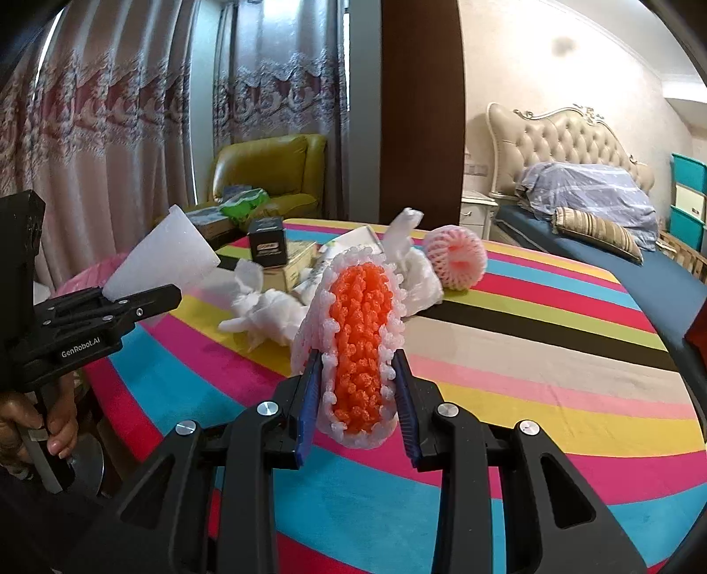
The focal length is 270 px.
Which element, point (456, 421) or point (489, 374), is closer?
point (456, 421)

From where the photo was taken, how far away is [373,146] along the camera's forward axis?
1.492 meters

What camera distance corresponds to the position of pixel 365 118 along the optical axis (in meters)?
1.416

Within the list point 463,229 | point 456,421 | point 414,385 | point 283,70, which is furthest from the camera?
point 283,70

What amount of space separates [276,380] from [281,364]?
1.9 centimetres

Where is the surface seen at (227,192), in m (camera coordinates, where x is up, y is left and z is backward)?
(0.595, 0.773, -1.427)

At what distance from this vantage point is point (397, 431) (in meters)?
0.167

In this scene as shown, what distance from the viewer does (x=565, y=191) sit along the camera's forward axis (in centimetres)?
120.8

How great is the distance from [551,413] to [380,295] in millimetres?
179

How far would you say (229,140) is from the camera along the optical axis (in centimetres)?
176.5

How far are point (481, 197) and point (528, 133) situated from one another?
687mm

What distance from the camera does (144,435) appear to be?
5.62 inches

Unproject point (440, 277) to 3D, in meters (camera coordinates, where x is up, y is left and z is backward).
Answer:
(0.017, -0.100, -0.314)

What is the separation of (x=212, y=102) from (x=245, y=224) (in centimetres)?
135.8

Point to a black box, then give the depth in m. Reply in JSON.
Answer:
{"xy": [267, 242], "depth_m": 0.256}

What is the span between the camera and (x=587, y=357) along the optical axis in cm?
20.5

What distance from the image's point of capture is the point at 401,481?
0.134m

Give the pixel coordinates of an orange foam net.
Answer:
[360, 345]

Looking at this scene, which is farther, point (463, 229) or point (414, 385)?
point (463, 229)
